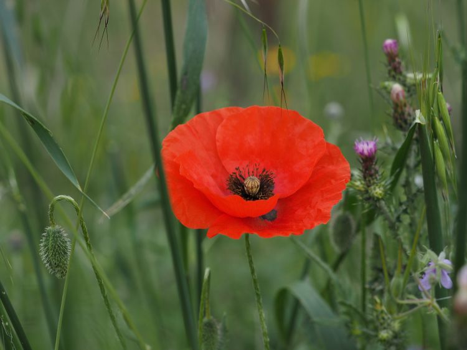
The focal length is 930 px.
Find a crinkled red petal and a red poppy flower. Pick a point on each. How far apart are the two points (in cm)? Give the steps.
Crinkled red petal: at (297, 204), depth ≈ 35.2 cm
Red poppy flower: at (253, 173), depth ≈ 37.5 cm
Difference across the image ≈ 2.0 cm
Depth difference = 37.5 - 35.2 = 2.3 cm
Distance = √(difference across the image² + depth difference²) = √(2.0² + 2.3²) = 3.0 cm
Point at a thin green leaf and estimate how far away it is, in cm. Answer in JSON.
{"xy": [401, 158], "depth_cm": 35.0}
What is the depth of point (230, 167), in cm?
36.8
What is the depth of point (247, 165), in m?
0.371
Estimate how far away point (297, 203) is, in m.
0.352
